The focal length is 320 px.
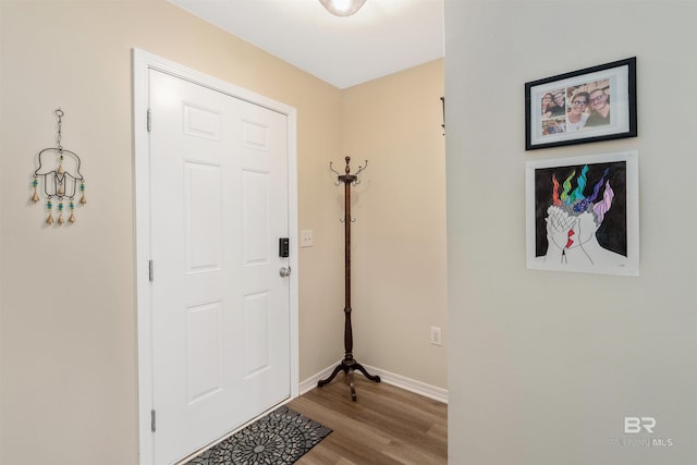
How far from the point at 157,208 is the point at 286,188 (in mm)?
864

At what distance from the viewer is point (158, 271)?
5.32 feet

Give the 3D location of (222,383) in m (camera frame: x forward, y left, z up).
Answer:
(1.89, 0.74, -0.89)

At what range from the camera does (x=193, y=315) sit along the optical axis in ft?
5.79

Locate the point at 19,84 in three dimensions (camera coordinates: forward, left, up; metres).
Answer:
(1.23, 1.26, 0.57)

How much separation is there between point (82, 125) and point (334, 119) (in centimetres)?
173

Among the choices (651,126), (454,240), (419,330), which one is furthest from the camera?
(419,330)

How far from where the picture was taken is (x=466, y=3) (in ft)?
3.81

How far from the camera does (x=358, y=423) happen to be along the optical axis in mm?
2004

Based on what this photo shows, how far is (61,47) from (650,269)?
2.24 metres

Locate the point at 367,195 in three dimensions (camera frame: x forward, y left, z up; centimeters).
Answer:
(261, -15, 30)

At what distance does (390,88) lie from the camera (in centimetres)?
247

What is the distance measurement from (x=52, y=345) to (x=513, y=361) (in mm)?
1787

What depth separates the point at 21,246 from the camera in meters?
1.23

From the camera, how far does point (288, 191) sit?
7.48 ft

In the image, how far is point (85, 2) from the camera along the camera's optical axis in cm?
138

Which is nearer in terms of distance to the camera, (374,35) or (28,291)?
(28,291)

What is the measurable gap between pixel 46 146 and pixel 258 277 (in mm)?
1207

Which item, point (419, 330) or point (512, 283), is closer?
point (512, 283)

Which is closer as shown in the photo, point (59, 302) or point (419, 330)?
point (59, 302)

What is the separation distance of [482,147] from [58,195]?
1682mm

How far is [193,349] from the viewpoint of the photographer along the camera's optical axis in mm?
1760

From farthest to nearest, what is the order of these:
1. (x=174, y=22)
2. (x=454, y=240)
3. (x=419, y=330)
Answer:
(x=419, y=330), (x=174, y=22), (x=454, y=240)
